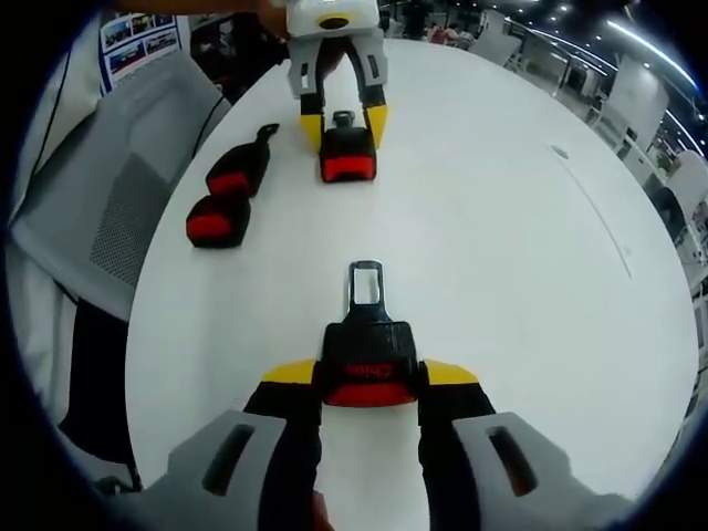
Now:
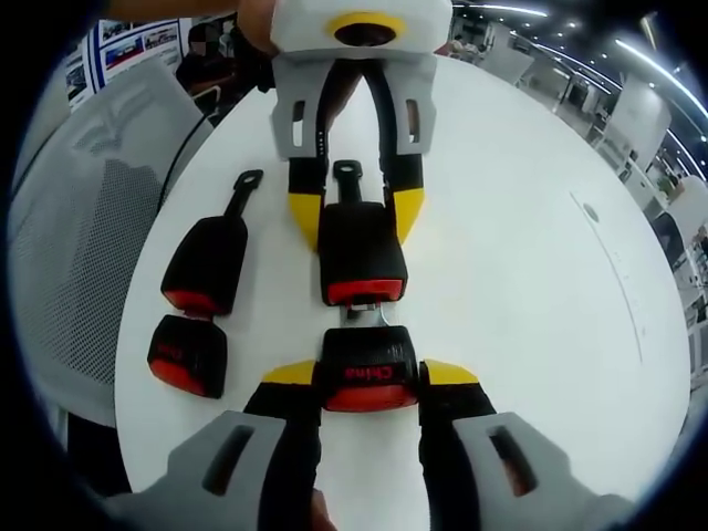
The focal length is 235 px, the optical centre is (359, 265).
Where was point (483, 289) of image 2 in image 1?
[440, 183]
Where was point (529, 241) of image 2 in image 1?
[487, 162]
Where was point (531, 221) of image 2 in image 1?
[491, 152]
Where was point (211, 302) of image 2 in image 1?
[237, 184]
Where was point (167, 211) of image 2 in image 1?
[196, 161]
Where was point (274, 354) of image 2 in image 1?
[278, 219]
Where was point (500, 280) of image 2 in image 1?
[456, 180]
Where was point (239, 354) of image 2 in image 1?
[251, 223]
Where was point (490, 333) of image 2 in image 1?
[447, 209]
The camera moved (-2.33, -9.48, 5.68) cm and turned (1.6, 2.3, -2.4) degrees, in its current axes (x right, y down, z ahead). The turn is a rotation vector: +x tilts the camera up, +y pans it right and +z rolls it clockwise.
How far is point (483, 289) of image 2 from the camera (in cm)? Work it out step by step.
In image 1: (440, 183)
Lens distortion: too large to triangulate
Depth by eye ≈ 17.3 cm
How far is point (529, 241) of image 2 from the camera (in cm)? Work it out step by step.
In image 1: (487, 162)
Lens distortion: too large to triangulate
Depth by eye ≈ 20.9 cm
